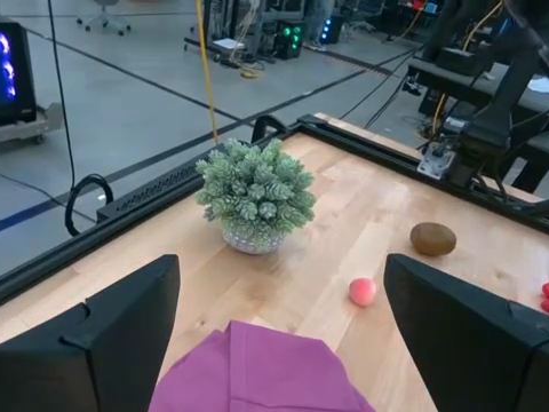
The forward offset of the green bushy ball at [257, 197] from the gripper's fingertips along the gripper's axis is 12.2 in.
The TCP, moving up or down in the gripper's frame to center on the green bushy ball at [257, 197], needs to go 3.1 in down.
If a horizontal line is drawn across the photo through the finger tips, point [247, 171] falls above it.
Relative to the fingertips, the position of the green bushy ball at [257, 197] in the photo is higher.
